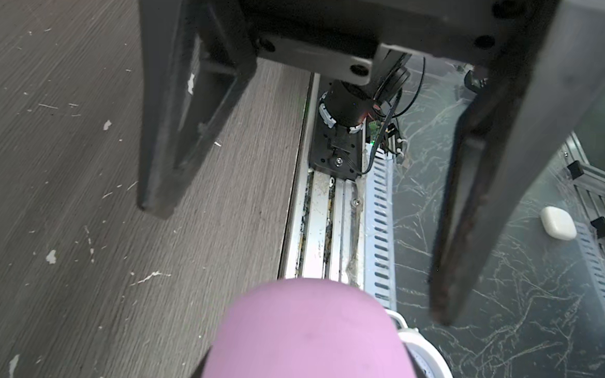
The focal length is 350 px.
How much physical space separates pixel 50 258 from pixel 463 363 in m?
0.403

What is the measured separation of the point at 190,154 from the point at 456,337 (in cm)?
37.4

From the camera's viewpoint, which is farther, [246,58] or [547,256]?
[547,256]

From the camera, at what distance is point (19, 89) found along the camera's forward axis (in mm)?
350

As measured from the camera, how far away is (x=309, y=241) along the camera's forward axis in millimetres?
384

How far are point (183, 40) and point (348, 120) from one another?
0.368m

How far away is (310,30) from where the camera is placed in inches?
4.95

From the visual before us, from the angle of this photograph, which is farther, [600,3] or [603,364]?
[603,364]

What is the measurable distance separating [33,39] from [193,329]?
0.353m

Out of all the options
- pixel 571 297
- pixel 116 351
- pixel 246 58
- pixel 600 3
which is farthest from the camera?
pixel 571 297

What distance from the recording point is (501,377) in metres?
0.382

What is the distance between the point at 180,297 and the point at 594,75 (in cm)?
31.3

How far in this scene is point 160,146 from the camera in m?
0.110

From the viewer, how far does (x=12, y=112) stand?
336mm

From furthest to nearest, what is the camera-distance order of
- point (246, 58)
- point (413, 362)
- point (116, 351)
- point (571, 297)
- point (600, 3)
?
point (571, 297), point (116, 351), point (246, 58), point (413, 362), point (600, 3)

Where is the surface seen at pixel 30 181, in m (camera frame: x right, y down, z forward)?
(-0.244, -0.007, 0.312)

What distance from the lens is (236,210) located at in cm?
37.1

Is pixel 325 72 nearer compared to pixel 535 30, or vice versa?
pixel 535 30

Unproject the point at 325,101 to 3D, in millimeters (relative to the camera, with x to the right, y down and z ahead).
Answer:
(31, -113, 464)

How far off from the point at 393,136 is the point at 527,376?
1.014 feet

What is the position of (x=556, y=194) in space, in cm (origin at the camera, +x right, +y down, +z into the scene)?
(42.9, 0.8, 58.7)

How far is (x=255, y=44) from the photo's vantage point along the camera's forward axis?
13.7 centimetres

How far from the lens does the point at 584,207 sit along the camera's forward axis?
599 mm
